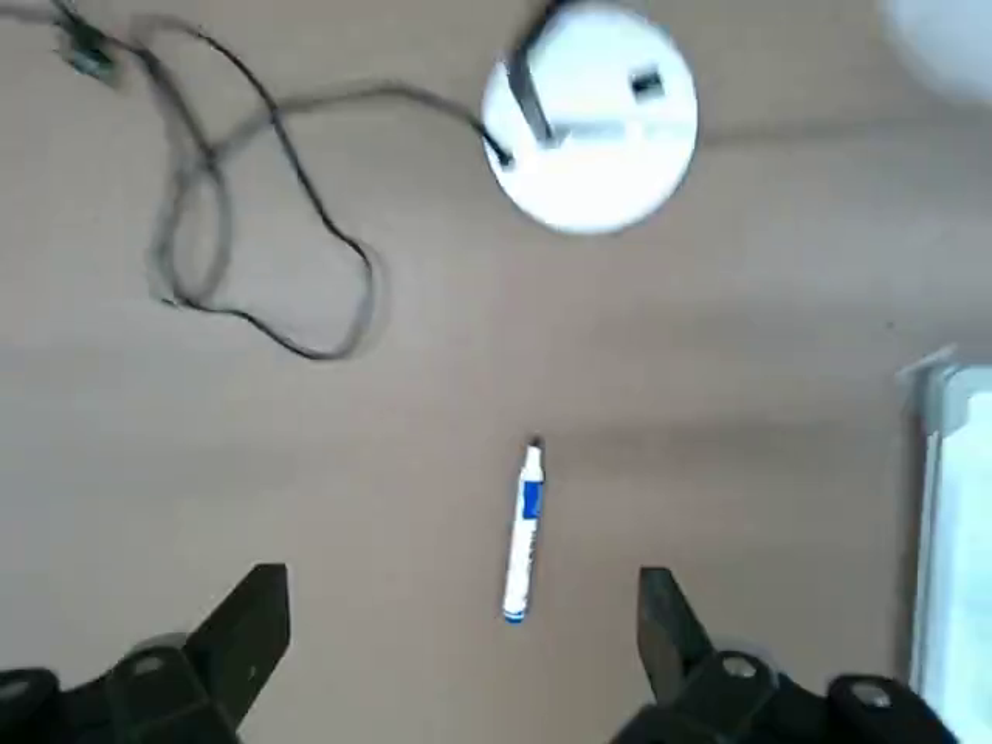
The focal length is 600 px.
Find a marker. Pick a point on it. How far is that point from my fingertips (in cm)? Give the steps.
Where the fingertips would meet: at (466, 575), depth ≈ 15.6 cm
Marker: at (532, 473), depth ≈ 43.3 cm
Ahead = object depth - fingertip depth = 43.3 - 15.6 = 27.7 cm
Right of the fingertips ≈ 3.2 cm
Down from the fingertips ≈ 1.6 cm
Total distance = sqrt(ahead^2 + right^2 + down^2) = sqrt(27.7^2 + 3.2^2 + 1.6^2) = 27.9 cm
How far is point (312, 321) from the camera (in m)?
0.443
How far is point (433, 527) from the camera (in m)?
0.451
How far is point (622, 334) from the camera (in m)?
0.425
